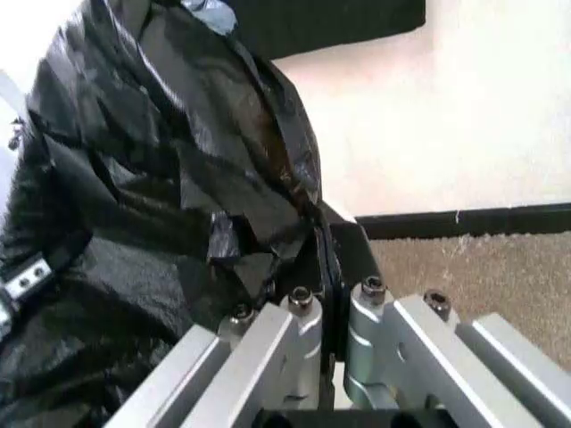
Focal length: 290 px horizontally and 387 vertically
Of the spot at pixel (318, 105) and the spot at pixel (452, 75), which has the smaller depth?
[1] the spot at pixel (452, 75)
[2] the spot at pixel (318, 105)
[1] the spot at pixel (452, 75)
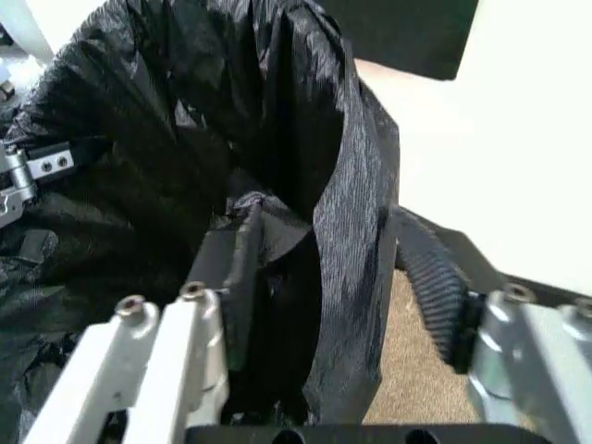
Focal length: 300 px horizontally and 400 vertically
Of the spot at pixel (511, 124) and the spot at pixel (173, 80), which has the smaller depth?
[1] the spot at pixel (511, 124)
[2] the spot at pixel (173, 80)
[2] the spot at pixel (173, 80)
